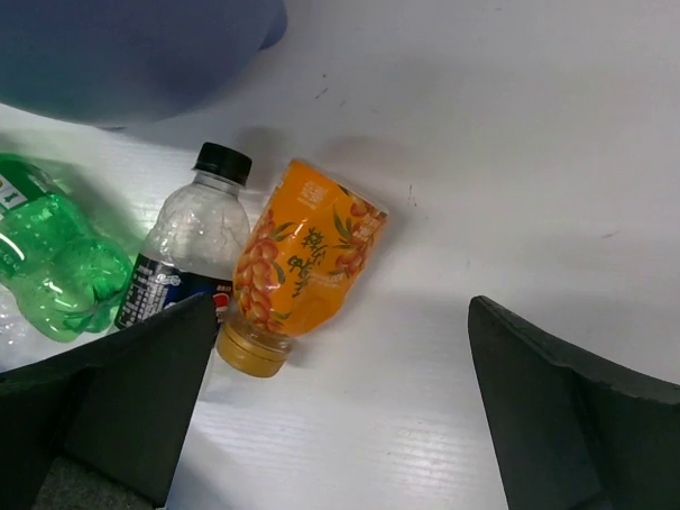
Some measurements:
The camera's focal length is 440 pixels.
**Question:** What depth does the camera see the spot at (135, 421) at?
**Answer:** Approx. 0.101 m

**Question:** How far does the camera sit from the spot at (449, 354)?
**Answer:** Approx. 0.269 m

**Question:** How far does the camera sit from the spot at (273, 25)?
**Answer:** Approx. 0.254 m

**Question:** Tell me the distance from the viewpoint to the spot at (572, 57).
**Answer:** Approx. 0.259 m

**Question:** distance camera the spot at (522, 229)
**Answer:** Approx. 0.264 m

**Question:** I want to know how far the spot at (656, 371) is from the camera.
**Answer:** Approx. 0.255 m

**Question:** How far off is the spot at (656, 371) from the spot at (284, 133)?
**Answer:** Approx. 0.270 m

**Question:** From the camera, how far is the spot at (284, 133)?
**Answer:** Approx. 0.279 m

